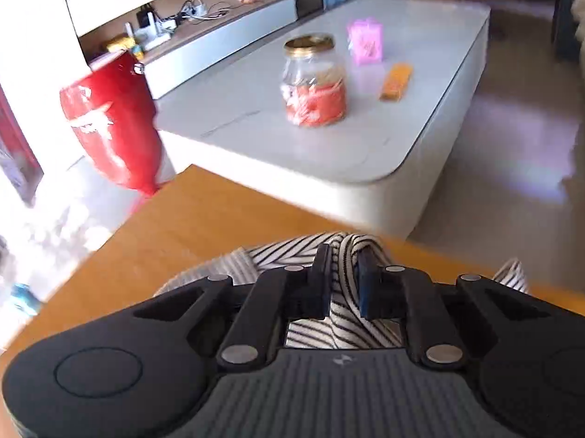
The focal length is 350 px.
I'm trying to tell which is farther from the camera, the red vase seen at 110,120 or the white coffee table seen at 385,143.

red vase

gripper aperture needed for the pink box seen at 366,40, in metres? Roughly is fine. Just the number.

0.08

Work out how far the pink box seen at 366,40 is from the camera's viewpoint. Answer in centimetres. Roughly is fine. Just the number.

77

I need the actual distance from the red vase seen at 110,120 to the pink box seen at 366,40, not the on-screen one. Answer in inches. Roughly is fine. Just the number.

26

